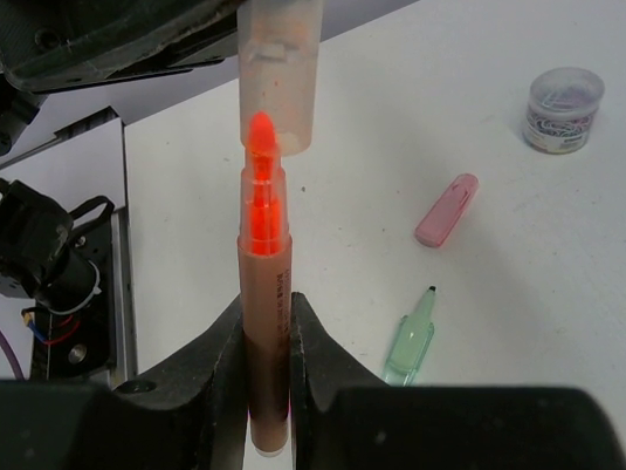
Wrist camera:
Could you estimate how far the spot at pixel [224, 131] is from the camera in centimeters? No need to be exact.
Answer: 60 cm
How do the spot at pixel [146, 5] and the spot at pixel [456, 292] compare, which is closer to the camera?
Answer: The spot at pixel [146, 5]
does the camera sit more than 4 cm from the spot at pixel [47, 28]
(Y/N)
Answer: Y
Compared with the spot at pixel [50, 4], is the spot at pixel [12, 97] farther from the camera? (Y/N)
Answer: Y
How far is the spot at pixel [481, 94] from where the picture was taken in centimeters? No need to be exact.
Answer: 52 cm
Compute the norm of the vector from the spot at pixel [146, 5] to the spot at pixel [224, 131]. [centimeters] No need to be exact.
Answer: 54 cm
